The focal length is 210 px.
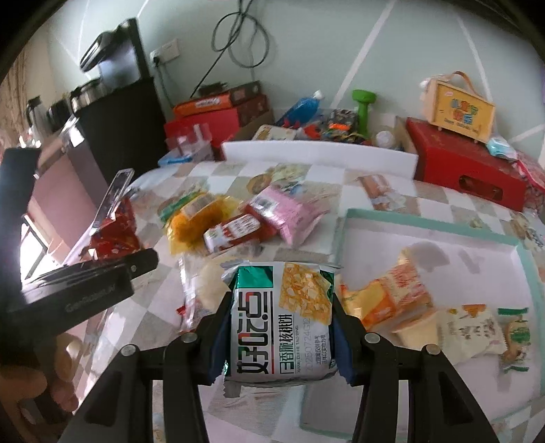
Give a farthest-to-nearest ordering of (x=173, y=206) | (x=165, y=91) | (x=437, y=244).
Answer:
(x=165, y=91) → (x=173, y=206) → (x=437, y=244)

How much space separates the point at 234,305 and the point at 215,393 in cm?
12.2

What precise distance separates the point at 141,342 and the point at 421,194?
0.436m

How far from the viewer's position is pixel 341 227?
22.6cm

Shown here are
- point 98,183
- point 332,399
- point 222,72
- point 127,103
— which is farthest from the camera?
point 222,72

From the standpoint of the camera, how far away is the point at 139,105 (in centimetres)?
52.2

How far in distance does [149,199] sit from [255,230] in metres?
0.262

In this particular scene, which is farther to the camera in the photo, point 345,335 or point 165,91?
point 165,91

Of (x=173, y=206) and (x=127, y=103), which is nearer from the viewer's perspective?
(x=173, y=206)

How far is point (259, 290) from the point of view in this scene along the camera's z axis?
98mm

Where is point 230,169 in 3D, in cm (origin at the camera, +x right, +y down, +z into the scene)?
(-8.2, -10.2, 40.1)

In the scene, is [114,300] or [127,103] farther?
[127,103]

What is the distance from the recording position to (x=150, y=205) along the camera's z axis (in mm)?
367

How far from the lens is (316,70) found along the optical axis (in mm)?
526

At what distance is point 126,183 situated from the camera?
0.376 m

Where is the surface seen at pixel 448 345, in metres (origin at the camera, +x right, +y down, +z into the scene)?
(0.152, 0.103, 0.113)

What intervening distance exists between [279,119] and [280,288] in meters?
0.697

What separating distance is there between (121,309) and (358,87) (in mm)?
751

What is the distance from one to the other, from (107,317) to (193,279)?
0.166 m

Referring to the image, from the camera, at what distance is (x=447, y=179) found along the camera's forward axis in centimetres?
33.4

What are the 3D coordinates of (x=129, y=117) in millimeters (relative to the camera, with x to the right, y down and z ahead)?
(-448, -337, 503)

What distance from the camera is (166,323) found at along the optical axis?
0.636 feet

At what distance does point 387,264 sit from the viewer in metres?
0.207
